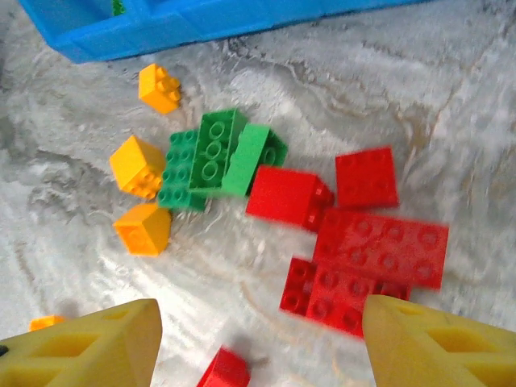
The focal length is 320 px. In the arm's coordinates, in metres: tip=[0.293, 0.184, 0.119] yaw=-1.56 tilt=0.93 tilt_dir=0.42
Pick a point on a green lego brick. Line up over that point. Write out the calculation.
Green lego brick: at (174, 197)
Going straight down, the gripper lands at: (338, 314)
Error right in the picture ~ -0.111 m
Error up in the picture ~ 0.084 m
Picture right, in the arm's axes = (cos(yaw), sin(yaw)) = (cos(-1.56), sin(-1.56)) = (0.011, -1.000)
Picture up, in the arm's axes = (-sin(yaw), cos(yaw)) = (1.000, 0.011)
Move = error right * picture right + error up * picture up = -0.111 * (0.011, -1.000) + 0.084 * (1.000, 0.011) = (0.083, 0.112) m
New position = tip + move = (0.293, 0.184) + (0.083, 0.112) = (0.376, 0.296) m
Distance to move = sqrt(0.083**2 + 0.112**2) = 0.139 m
Lined up before the move (within 0.02 m)? 0.139 >= 0.02, so no
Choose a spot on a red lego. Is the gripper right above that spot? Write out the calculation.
Red lego: at (289, 197)
Going straight down, the gripper lands at: (338, 314)
Error right in the picture ~ -0.017 m
Error up in the picture ~ 0.063 m
Picture right, in the arm's axes = (cos(yaw), sin(yaw)) = (cos(-1.56), sin(-1.56)) = (0.011, -1.000)
Picture up, in the arm's axes = (-sin(yaw), cos(yaw)) = (1.000, 0.011)
Move = error right * picture right + error up * picture up = -0.017 * (0.011, -1.000) + 0.063 * (1.000, 0.011) = (0.063, 0.018) m
New position = tip + move = (0.293, 0.184) + (0.063, 0.018) = (0.356, 0.202) m
Distance to move = sqrt(0.063**2 + 0.018**2) = 0.066 m
Lined up (within 0.02 m)? 0.066 >= 0.02, so no
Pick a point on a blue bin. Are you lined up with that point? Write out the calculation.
Blue bin: at (81, 28)
Going straight down, the gripper lands at: (338, 314)
Error right in the picture ~ -0.216 m
Error up in the picture ~ 0.274 m
Picture right, in the arm's axes = (cos(yaw), sin(yaw)) = (cos(-1.56), sin(-1.56)) = (0.011, -1.000)
Picture up, in the arm's axes = (-sin(yaw), cos(yaw)) = (1.000, 0.011)
Move = error right * picture right + error up * picture up = -0.216 * (0.011, -1.000) + 0.274 * (1.000, 0.011) = (0.272, 0.219) m
New position = tip + move = (0.293, 0.184) + (0.272, 0.219) = (0.565, 0.403) m
Distance to move = sqrt(0.272**2 + 0.219**2) = 0.349 m
Lined up (within 0.02 m)? 0.349 >= 0.02, so no
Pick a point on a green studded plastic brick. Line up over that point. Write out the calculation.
Green studded plastic brick: at (221, 128)
Going straight down, the gripper lands at: (338, 314)
Error right in the picture ~ -0.074 m
Error up in the picture ~ 0.134 m
Picture right, in the arm's axes = (cos(yaw), sin(yaw)) = (cos(-1.56), sin(-1.56)) = (0.011, -1.000)
Picture up, in the arm's axes = (-sin(yaw), cos(yaw)) = (1.000, 0.011)
Move = error right * picture right + error up * picture up = -0.074 * (0.011, -1.000) + 0.134 * (1.000, 0.011) = (0.133, 0.075) m
New position = tip + move = (0.293, 0.184) + (0.133, 0.075) = (0.426, 0.259) m
Distance to move = sqrt(0.133**2 + 0.075**2) = 0.153 m
Lined up before the move (within 0.02 m)? 0.153 >= 0.02, so no
